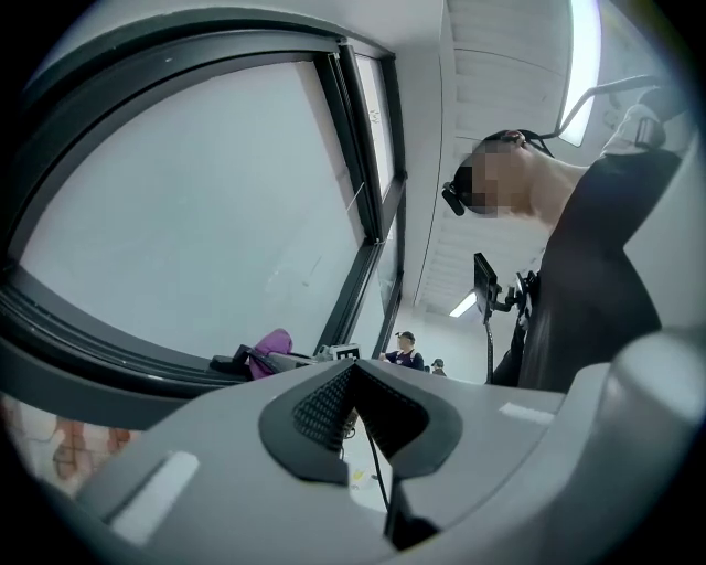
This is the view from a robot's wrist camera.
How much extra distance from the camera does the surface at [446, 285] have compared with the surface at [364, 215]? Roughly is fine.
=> ~190 centimeters
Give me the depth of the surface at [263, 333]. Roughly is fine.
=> ~41 centimeters
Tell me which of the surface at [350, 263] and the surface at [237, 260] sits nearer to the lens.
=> the surface at [237, 260]
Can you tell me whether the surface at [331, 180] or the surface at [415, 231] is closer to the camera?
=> the surface at [331, 180]
